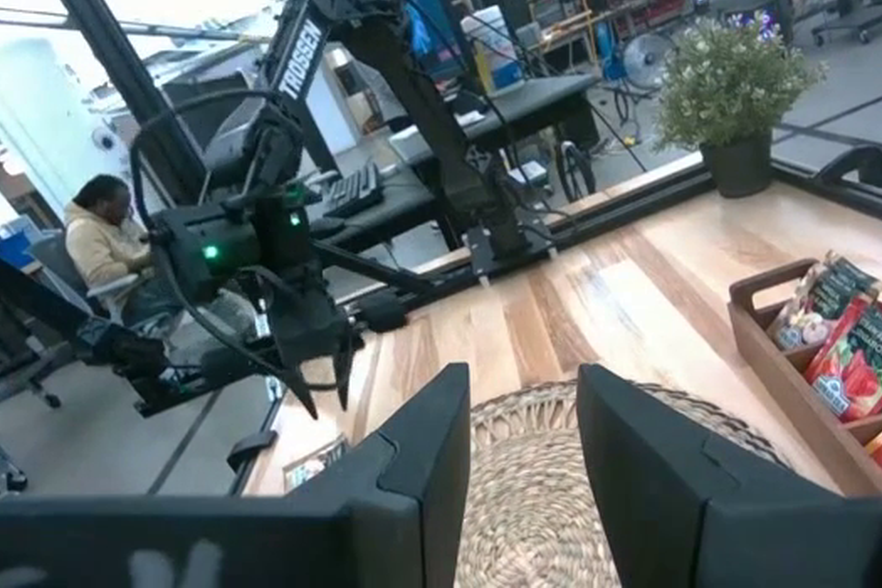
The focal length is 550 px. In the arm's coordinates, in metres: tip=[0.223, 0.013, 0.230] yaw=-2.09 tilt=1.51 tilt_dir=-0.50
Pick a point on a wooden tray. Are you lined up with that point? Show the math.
Wooden tray: pixel (834, 437)
Going straight down, the gripper lands: below the picture
Offset right in the picture ≈ 0.136 m
Offset up in the picture ≈ 0.156 m
Picture right, in the arm's axes = (cos(yaw), sin(yaw)) = (cos(-2.09), sin(-2.09)) = (-0.496, -0.868)
Picture up, in the arm's axes = (-sin(yaw), cos(yaw)) = (0.868, -0.496)
Move = offset right × picture right + offset up × picture up = 0.136 × (-0.496, -0.868) + 0.156 × (0.868, -0.496) = (0.068, -0.195) m
New position = tip + move = (0.223, 0.013) + (0.068, -0.195) = (0.291, -0.182) m
Length of the move = √(0.068² + (-0.195)²) = 0.207 m
Lined up (within 0.02 m)? 0.207 ≥ 0.02, so no
